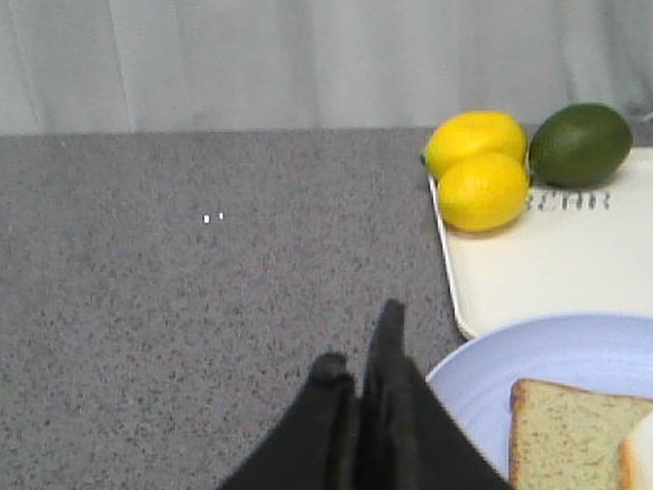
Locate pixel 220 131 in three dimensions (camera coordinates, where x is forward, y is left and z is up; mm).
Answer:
(754, 105, 113)

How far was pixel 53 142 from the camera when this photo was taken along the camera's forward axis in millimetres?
748

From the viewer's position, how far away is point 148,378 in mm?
442

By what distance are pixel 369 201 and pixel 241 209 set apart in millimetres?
103

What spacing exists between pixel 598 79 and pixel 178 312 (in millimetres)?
471

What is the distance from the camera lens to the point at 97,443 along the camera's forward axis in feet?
1.317

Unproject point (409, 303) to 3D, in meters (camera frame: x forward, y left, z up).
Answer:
(0.490, -0.054, -0.038)

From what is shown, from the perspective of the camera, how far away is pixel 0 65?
0.726 m

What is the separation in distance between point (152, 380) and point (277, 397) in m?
0.075

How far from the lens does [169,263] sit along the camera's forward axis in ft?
1.796

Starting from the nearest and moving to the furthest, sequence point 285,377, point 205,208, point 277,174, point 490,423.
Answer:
1. point 490,423
2. point 285,377
3. point 205,208
4. point 277,174

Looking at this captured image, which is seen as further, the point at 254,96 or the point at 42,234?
the point at 254,96

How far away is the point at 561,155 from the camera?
58.0cm

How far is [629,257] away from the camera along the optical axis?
0.517 m

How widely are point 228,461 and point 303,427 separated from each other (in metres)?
0.305

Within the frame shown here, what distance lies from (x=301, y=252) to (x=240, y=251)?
0.149 feet

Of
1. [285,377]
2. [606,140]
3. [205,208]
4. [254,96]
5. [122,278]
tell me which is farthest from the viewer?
[254,96]

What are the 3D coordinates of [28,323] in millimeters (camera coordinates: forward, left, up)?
(495, 189, -50)

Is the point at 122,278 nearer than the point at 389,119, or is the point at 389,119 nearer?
the point at 122,278

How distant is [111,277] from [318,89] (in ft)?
0.971

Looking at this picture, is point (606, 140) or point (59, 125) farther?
point (59, 125)

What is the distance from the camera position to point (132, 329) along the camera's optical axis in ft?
1.584

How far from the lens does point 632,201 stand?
23.03 inches
